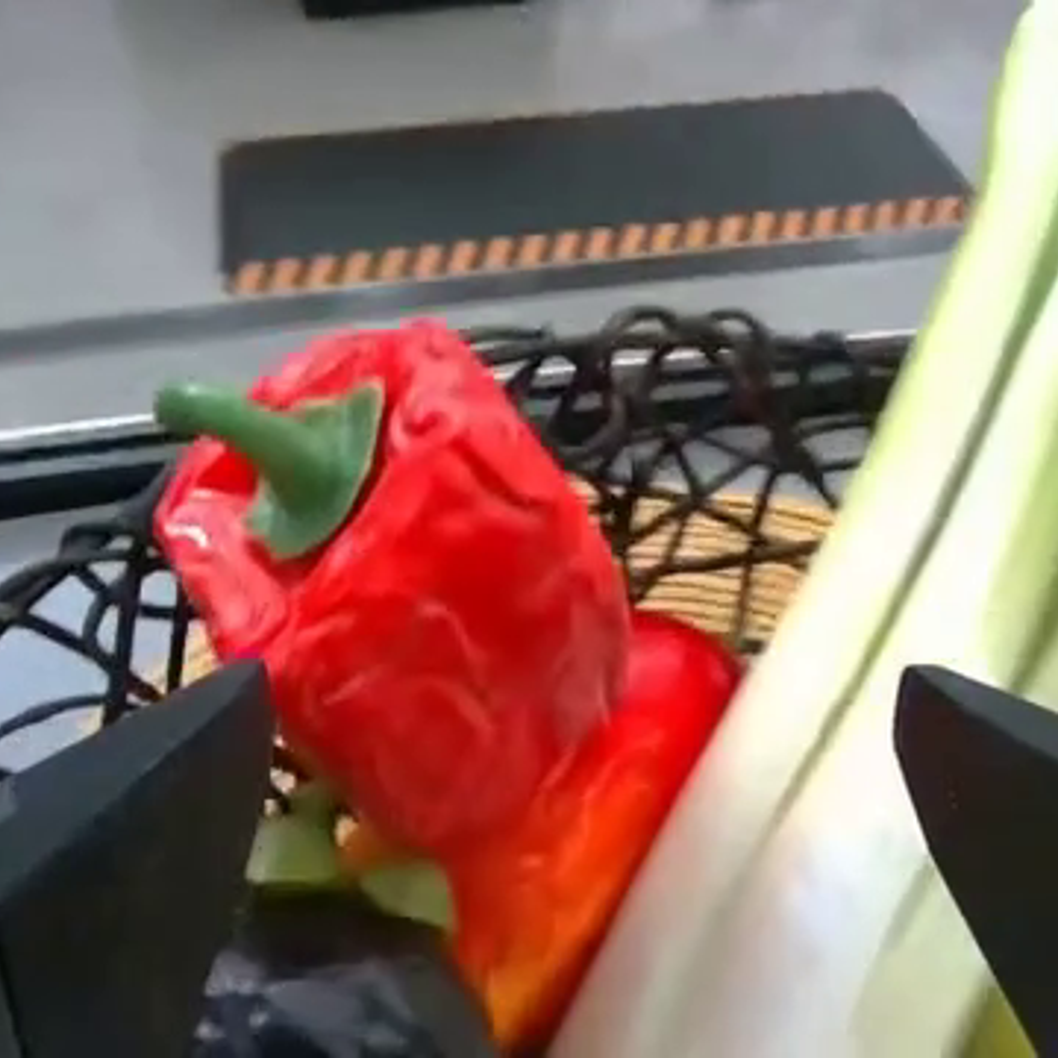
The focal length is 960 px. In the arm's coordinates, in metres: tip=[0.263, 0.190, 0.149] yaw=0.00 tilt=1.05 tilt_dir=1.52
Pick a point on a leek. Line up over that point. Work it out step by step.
Leek: pixel (936, 589)
Going straight down, the gripper lands at: (530, 908)
Offset right in the picture: about 0.067 m
Offset up in the picture: about 0.042 m
Picture right, in the arm's axes = (cos(yaw), sin(yaw)) = (cos(0.00), sin(0.00)) = (1.000, 0.000)
Picture up, in the arm's axes = (-sin(yaw), cos(yaw)) = (0.000, 1.000)
Move = offset right * picture right + offset up * picture up = 0.067 * (1.000, 0.000) + 0.042 * (0.000, 1.000) = (0.067, 0.042) m
Goal = tip + move = (0.263, 0.190) + (0.067, 0.042) = (0.330, 0.232) m
Distance to move = sqrt(0.067^2 + 0.042^2) = 0.079 m
Lined up before moving (within 0.02 m)? 0.079 >= 0.02, so no
